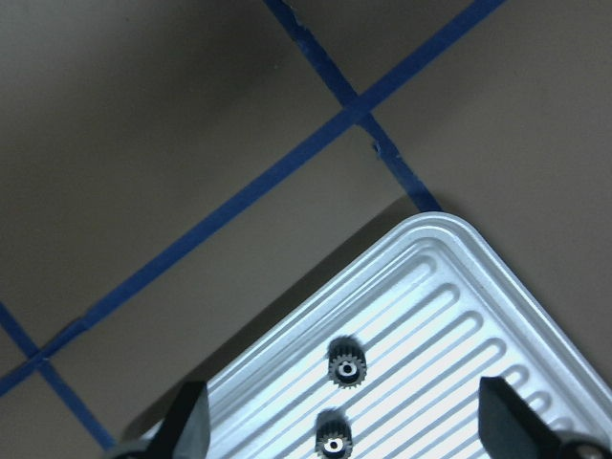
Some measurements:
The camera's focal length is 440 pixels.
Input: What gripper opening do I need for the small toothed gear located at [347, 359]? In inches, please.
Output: 0.8
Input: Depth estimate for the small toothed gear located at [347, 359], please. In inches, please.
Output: 9.5
